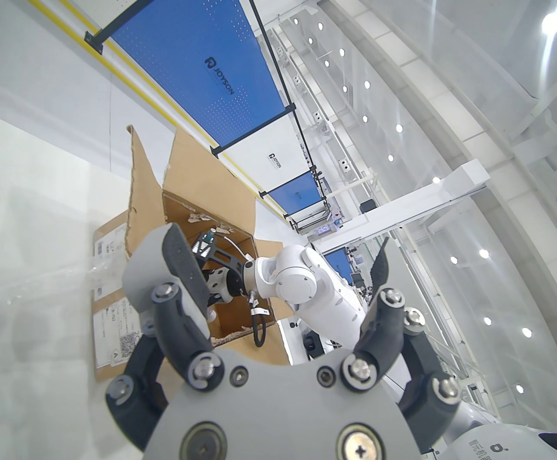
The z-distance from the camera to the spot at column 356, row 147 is 26 feet.
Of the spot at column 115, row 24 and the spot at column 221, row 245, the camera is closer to the spot at column 221, row 245.
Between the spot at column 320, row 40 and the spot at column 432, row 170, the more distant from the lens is the spot at column 320, row 40.
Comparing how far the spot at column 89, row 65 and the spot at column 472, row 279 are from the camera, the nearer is the spot at column 89, row 65.
